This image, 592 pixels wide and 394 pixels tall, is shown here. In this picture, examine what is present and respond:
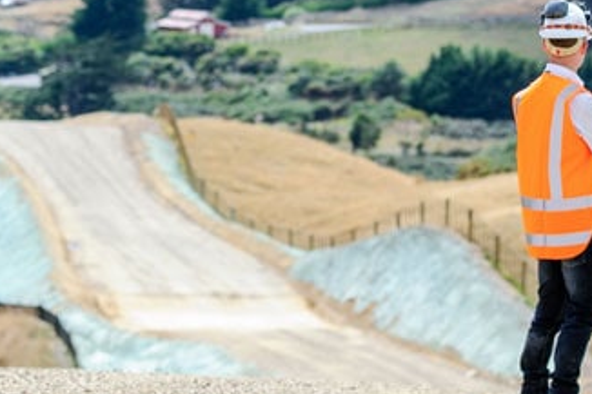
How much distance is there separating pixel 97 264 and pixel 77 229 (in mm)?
5375

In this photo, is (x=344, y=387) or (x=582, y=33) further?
(x=344, y=387)

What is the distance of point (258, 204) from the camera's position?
77.9 meters

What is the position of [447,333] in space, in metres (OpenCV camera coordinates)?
(3.30, 2.96, 50.73)

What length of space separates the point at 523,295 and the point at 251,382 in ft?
103

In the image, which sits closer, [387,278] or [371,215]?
[387,278]

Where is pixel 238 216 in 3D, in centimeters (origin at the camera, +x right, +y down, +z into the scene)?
(-183, 64, 7508)

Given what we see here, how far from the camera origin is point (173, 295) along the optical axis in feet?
189

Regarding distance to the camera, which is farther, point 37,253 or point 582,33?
point 37,253

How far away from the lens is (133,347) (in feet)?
158

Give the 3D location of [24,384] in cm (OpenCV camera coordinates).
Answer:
(-208, 143, 1805)

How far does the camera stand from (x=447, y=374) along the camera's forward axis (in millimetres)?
46217

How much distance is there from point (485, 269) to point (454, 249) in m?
2.37

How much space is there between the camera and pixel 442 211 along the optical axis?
6492 cm

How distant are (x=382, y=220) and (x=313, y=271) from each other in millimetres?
7864

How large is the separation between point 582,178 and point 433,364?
3202cm

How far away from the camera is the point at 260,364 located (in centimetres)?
4537

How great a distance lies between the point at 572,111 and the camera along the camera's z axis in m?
16.2

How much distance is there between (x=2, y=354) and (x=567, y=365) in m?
36.5

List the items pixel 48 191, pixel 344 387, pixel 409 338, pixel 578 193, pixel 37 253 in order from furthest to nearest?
pixel 48 191, pixel 37 253, pixel 409 338, pixel 344 387, pixel 578 193

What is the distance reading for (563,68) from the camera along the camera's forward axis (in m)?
16.4

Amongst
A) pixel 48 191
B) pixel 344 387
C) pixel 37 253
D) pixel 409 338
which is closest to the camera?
pixel 344 387

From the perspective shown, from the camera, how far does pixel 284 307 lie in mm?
57385
